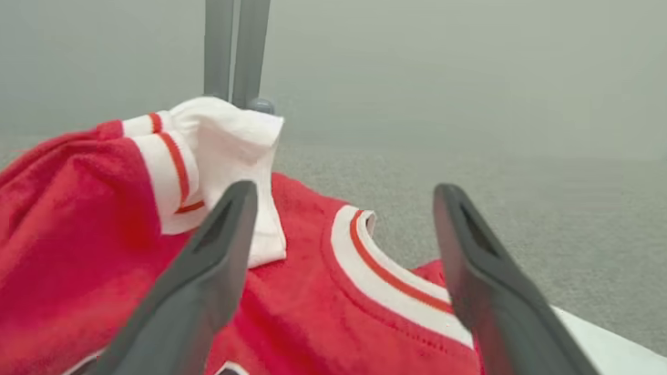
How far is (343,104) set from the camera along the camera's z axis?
2.256 ft

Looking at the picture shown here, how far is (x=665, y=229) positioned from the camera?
12.75 inches

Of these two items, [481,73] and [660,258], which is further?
[481,73]

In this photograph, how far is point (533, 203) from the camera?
0.321 m

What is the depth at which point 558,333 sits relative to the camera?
0.222ft

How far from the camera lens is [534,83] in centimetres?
75.4

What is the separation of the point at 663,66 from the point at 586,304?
31.42 inches

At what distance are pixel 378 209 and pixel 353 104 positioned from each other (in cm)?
44.1

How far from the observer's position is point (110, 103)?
23.38 inches

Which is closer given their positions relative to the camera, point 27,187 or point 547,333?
point 547,333

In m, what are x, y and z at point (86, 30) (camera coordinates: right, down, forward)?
(-0.304, -0.195, 0.529)

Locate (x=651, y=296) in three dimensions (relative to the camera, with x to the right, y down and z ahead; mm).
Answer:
(188, 64, 258)

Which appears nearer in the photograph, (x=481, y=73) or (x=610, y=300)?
(x=610, y=300)

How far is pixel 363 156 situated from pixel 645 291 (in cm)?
20.0

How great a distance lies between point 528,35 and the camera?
2.276 ft

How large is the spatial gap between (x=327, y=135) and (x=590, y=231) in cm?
46.8

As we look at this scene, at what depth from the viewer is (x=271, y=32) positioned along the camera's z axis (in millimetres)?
590
